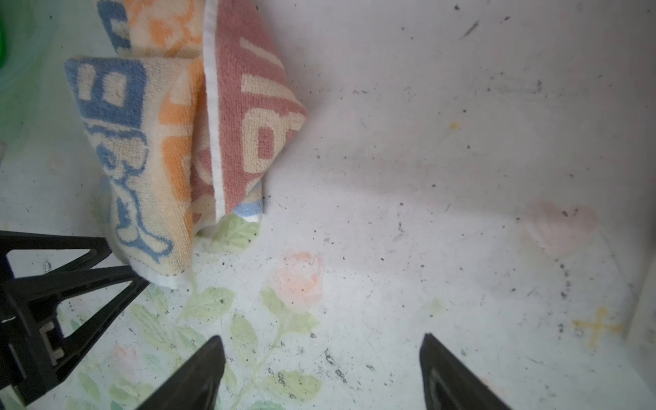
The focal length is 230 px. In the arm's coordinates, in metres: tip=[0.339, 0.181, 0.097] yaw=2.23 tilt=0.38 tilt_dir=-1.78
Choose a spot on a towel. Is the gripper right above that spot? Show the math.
Towel: at (190, 124)
Going straight down, the gripper lands at: (347, 267)
Gap right in the picture: about -0.075 m
Gap up in the picture: about 0.090 m
Picture right, in the arm's axes = (cos(yaw), sin(yaw)) = (cos(2.23), sin(2.23)) = (-0.612, 0.790)
Picture up, in the arm's axes = (-sin(yaw), cos(yaw)) = (-0.790, -0.612)
Move = gap right * picture right + gap up * picture up = -0.075 * (-0.612, 0.790) + 0.090 * (-0.790, -0.612) = (-0.025, -0.114) m
New position = tip + move = (0.339, 0.181) + (-0.025, -0.114) = (0.314, 0.067) m
Length of the move = sqrt((-0.025)^2 + (-0.114)^2) = 0.117 m
Lined up (within 0.02 m)? 0.117 >= 0.02, so no
